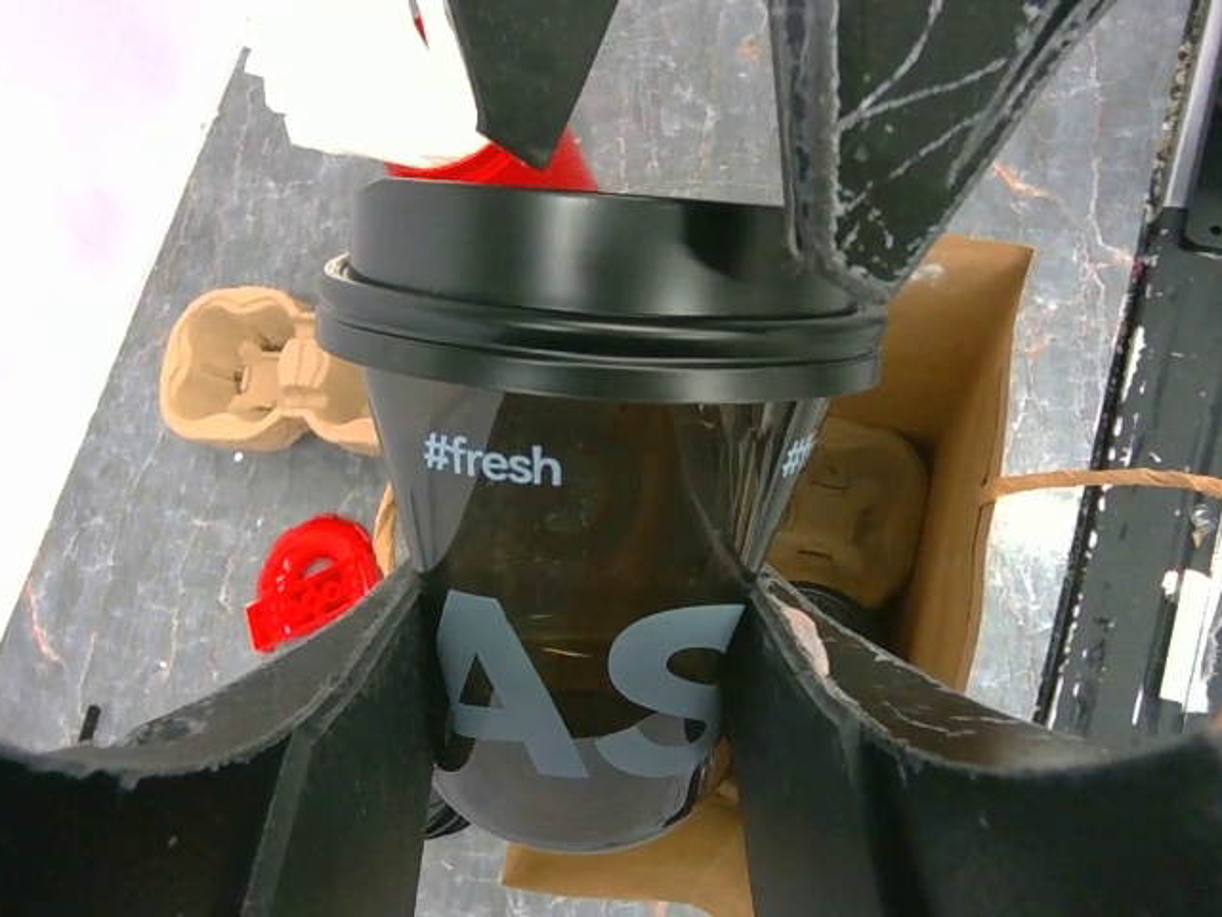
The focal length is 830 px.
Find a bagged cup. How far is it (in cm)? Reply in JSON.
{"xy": [602, 348], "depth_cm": 9.0}
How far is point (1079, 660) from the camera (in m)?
0.45
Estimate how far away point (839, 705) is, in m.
0.08
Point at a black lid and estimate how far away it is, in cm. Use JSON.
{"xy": [506, 287], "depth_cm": 9.3}
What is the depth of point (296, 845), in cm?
6.2
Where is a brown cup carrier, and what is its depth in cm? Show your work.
Position in the image: (252, 383)
Opposite edges: (268, 449), (275, 290)
Apparent size = √((275 - 268)² + (449 - 290)²) = 159 px
Physical size ≈ 10.6 cm
Distance from the camera = focal length · physical size / apparent size = 830 · 10.6 / 159 = 55.3 cm
